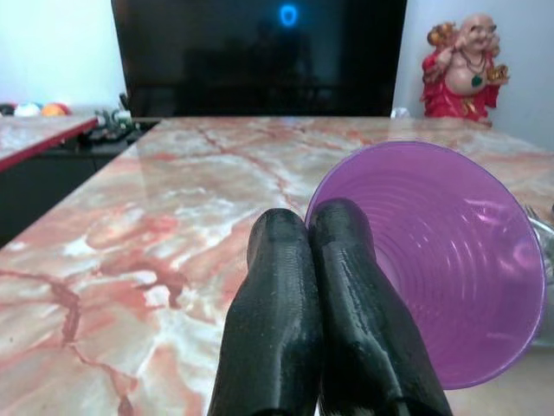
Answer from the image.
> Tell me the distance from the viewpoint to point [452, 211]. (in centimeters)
13.4 cm
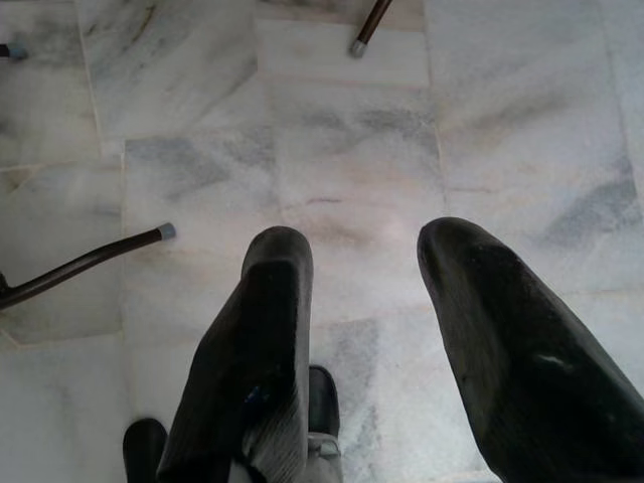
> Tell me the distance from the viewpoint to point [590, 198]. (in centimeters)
69.0 cm
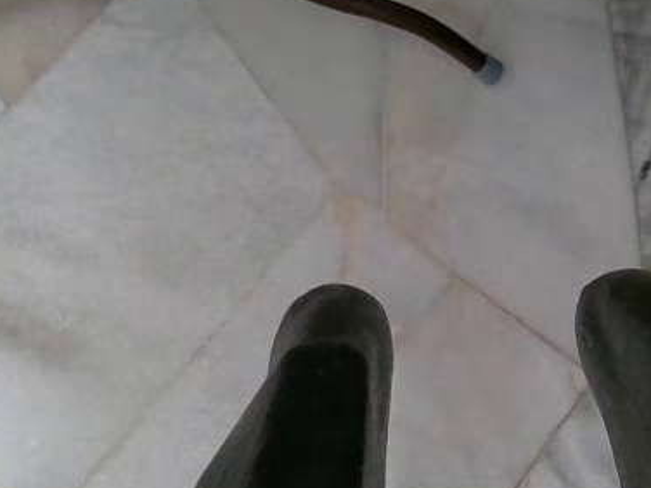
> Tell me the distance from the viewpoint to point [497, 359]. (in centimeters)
65.1 cm
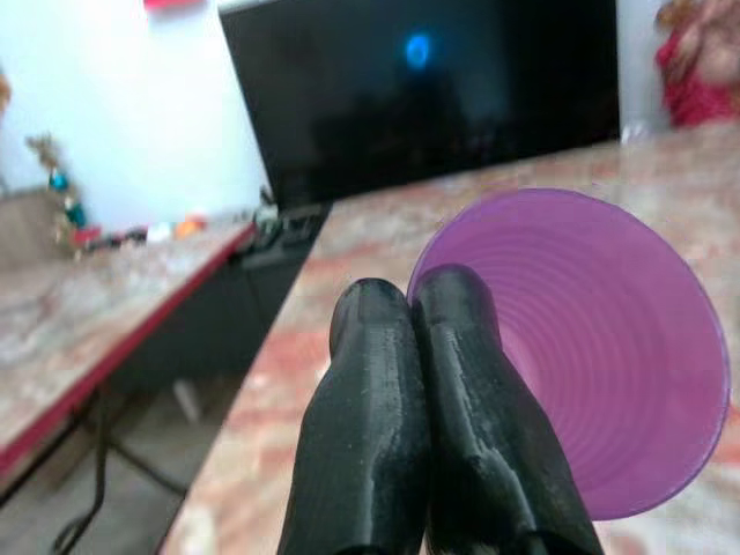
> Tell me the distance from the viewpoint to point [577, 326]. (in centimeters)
14.4 cm
